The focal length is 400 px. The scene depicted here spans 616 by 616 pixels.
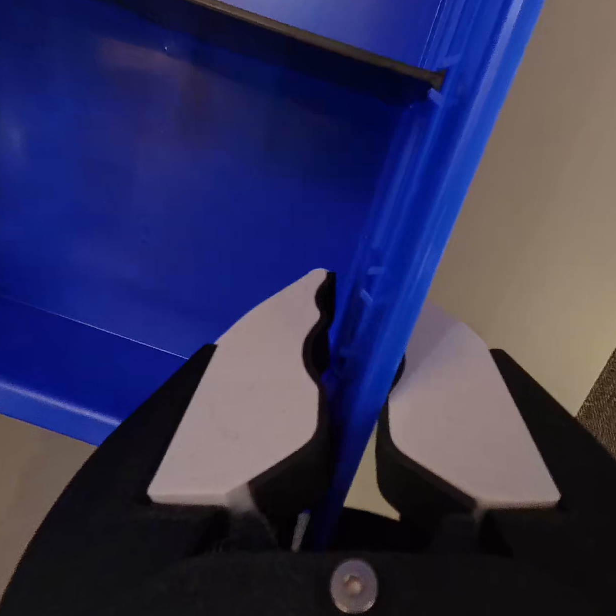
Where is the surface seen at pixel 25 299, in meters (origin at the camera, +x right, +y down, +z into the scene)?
(-0.132, -0.004, 0.212)

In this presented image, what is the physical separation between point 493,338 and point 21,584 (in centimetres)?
16.7

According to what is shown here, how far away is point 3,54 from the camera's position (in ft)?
0.579

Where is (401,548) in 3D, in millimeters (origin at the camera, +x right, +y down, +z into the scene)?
(48, 119, 195)

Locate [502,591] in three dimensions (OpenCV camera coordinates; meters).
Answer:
(0.025, 0.035, 0.048)

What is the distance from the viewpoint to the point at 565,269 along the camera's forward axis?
0.156 meters

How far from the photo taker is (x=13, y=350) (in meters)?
0.182

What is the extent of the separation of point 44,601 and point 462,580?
5.4 cm

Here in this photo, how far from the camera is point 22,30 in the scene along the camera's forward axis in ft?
0.565

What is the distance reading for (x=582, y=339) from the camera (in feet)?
0.532

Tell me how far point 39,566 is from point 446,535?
5.7 cm

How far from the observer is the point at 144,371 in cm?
19.0

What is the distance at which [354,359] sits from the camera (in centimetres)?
9.6

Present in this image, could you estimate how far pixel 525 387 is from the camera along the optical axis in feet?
0.261

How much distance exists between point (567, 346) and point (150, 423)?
0.167 meters

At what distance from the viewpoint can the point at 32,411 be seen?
6.57 inches
